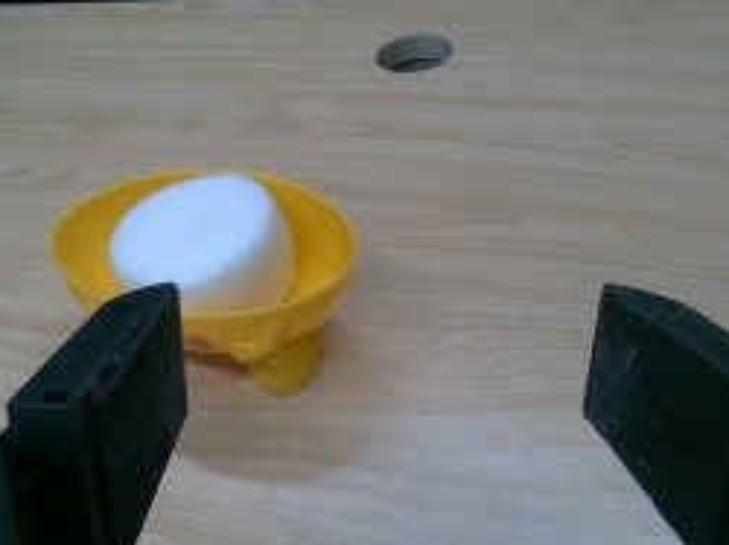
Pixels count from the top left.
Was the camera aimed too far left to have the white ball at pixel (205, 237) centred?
no
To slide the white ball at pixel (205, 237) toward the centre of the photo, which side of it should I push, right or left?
left
